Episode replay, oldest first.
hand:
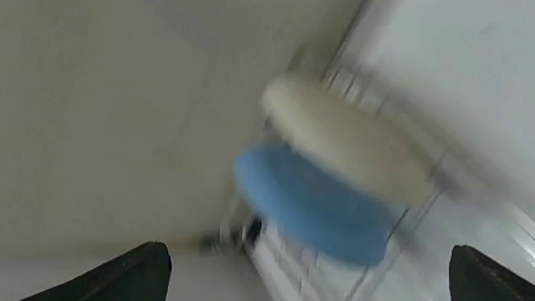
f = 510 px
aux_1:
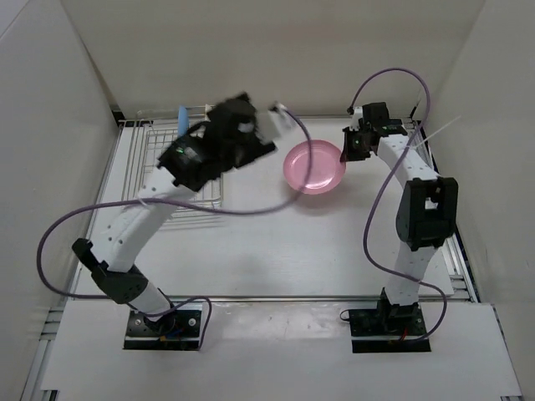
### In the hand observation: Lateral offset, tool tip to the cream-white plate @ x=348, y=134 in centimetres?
2.6 to the right

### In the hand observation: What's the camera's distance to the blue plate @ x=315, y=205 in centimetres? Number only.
53.0

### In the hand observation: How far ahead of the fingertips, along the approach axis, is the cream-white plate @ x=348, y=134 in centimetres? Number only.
28.6

